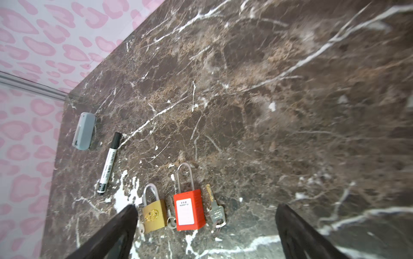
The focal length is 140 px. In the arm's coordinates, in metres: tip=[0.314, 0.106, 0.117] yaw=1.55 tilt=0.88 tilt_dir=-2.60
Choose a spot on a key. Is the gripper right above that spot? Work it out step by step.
Key: pixel (216, 210)
Spot straight below the gripper: (249, 190)
Gap right in the picture ≈ -0.048 m
Gap up in the picture ≈ -0.028 m
Picture right, in the arm's axes = (cos(yaw), sin(yaw)) = (cos(1.55), sin(1.55)) = (0.021, 1.000)
Picture up, in the arm's axes = (-sin(yaw), cos(yaw)) = (-1.000, 0.021)
Move = gap right × picture right + gap up × picture up = -0.048 × (0.021, 1.000) + (-0.028) × (-1.000, 0.021) = (0.027, -0.049) m
Target = tip + move = (0.314, 0.106) + (0.027, -0.049) = (0.341, 0.057) m
Length of the move = √(0.027² + (-0.049)²) = 0.056 m
Lined up (within 0.02 m)? 0.056 ≥ 0.02, so no
